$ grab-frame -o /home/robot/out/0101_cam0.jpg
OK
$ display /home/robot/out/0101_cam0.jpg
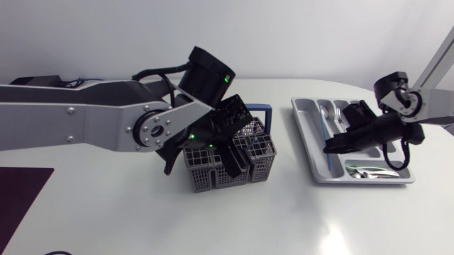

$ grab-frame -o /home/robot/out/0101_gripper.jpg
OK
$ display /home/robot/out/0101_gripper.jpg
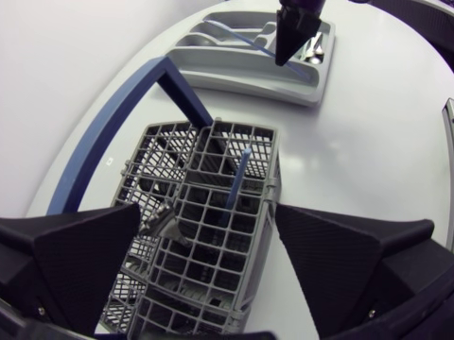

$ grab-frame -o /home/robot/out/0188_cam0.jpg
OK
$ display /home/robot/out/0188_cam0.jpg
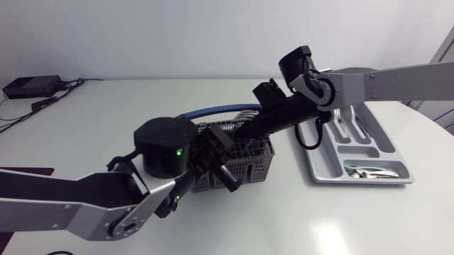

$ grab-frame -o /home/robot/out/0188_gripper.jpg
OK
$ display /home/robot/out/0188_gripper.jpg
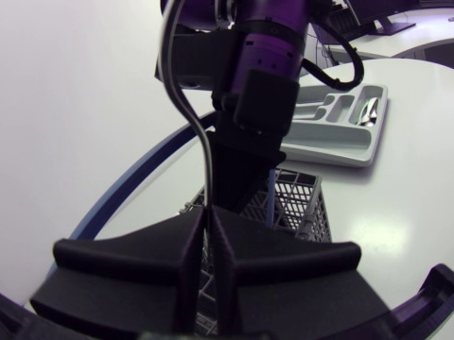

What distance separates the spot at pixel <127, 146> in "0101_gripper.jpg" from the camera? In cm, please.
~40.3 centimetres
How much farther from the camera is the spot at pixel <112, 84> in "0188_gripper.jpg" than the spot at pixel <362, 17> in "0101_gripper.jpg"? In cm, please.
18.0 centimetres
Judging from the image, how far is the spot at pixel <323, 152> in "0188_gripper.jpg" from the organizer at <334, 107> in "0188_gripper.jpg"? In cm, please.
~16.5 centimetres
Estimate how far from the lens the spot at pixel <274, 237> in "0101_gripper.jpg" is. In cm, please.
~25.4 centimetres
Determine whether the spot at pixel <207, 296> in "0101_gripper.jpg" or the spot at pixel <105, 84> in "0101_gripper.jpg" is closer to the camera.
the spot at pixel <207, 296> in "0101_gripper.jpg"
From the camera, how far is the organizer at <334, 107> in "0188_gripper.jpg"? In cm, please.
~42.2 centimetres
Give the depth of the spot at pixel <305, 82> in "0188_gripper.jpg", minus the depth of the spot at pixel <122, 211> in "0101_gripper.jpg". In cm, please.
66.6 centimetres
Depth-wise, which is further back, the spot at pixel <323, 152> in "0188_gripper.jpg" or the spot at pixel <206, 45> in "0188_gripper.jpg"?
the spot at pixel <323, 152> in "0188_gripper.jpg"
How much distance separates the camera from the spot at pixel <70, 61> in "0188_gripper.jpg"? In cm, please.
~47.2 centimetres
